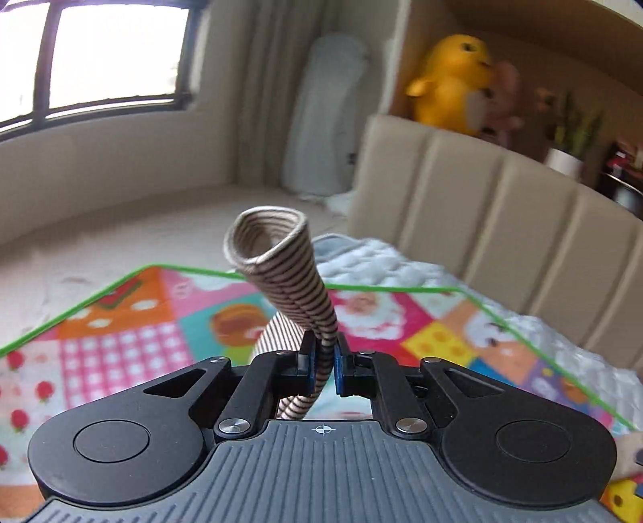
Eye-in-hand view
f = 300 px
- Quick one: depth of the spot at (x=107, y=88)?
- Approx. 77.1 cm
- What's the depth of the play mat at pixel (x=121, y=334) in this frame?
- Approx. 34.9 cm
- The spot at (x=318, y=85) — depth?
- Approx. 120.6 cm
